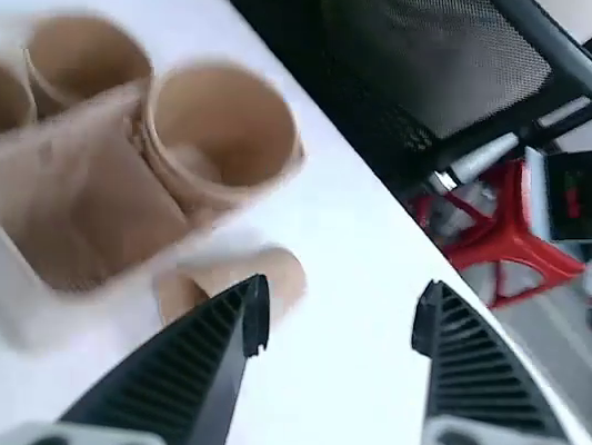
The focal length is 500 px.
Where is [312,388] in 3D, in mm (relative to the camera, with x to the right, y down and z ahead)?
(13, 135, 420)

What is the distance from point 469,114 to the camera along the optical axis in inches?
23.44

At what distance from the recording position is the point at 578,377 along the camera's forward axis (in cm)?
172.3

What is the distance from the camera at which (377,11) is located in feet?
1.869

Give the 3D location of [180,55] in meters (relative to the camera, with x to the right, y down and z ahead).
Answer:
(-0.106, -0.154, 0.456)

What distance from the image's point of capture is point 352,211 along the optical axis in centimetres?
50.2

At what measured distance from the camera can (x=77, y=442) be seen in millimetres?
74

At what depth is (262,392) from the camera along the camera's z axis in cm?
39.5

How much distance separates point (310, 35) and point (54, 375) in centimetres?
50.3

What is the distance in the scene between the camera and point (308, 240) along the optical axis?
1.516 ft

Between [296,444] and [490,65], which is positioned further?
[490,65]

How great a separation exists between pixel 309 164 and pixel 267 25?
0.912 feet

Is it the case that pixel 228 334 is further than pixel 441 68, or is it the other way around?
pixel 441 68

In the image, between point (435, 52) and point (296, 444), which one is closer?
point (296, 444)

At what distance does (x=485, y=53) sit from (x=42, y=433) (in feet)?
1.823

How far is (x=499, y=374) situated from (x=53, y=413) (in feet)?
0.981

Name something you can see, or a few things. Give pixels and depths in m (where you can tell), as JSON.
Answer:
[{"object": "dark mesh chair", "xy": [428, 32]}, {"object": "tipped cup", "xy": [229, 282]}, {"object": "red stool", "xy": [483, 248], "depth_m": 1.174}]

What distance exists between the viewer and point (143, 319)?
35.7cm
